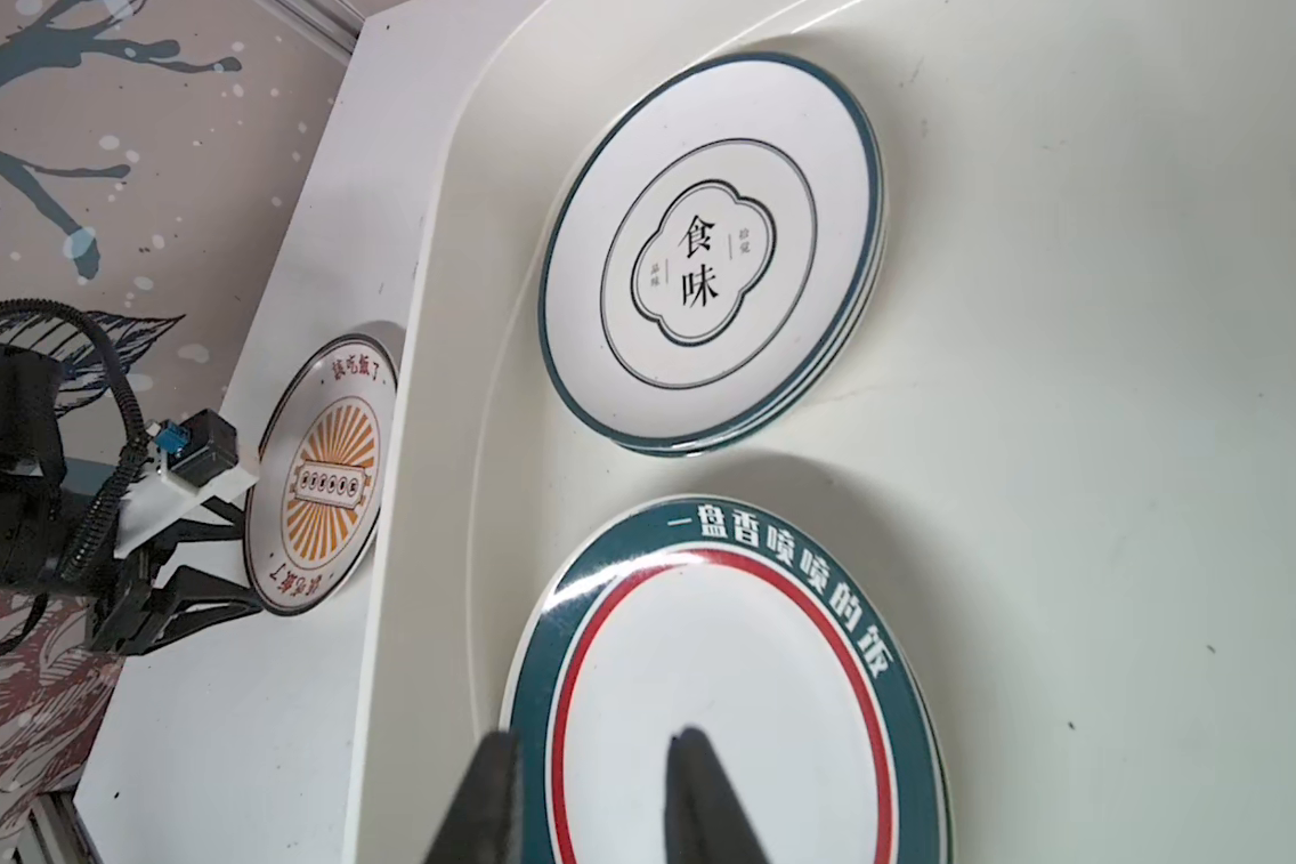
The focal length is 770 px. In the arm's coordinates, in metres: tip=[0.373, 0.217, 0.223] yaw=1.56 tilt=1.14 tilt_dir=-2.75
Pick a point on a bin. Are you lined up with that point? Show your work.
Bin: at (1160, 248)
Going straight down, the gripper lands at: (1022, 781)
Gap right in the image ≈ 0.081 m
Gap up in the image ≈ 0.142 m
Image right, in the arm's axes = (cos(yaw), sin(yaw)) = (cos(1.56), sin(1.56)) = (0.011, 1.000)
Image up, in the arm's axes = (-sin(yaw), cos(yaw)) = (-1.000, 0.011)
Move = gap right · image right + gap up · image up = 0.081 · (0.011, 1.000) + 0.142 · (-1.000, 0.011) = (-0.141, 0.083) m
Target = tip + move = (0.373, 0.217) + (-0.141, 0.083) = (0.232, 0.300) m
Distance to move = √((-0.141)² + 0.083²) = 0.164 m
Lined up (within 0.02 m)? 0.164 ≥ 0.02, so no
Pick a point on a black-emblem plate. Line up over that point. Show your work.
Black-emblem plate: at (710, 259)
Going straight down, the gripper lands at: (1022, 781)
Gap right in the image ≈ -0.073 m
Gap up in the image ≈ 0.196 m
Image right, in the arm's axes = (cos(yaw), sin(yaw)) = (cos(1.56), sin(1.56)) = (0.011, 1.000)
Image up, in the arm's axes = (-sin(yaw), cos(yaw)) = (-1.000, 0.011)
Move = gap right · image right + gap up · image up = -0.073 · (0.011, 1.000) + 0.196 · (-1.000, 0.011) = (-0.197, -0.071) m
Target = tip + move = (0.373, 0.217) + (-0.197, -0.071) = (0.176, 0.146) m
Distance to move = √((-0.197)² + (-0.071)²) = 0.209 m
Lined up already (within 0.02 m)? 0.209 ≥ 0.02, so no
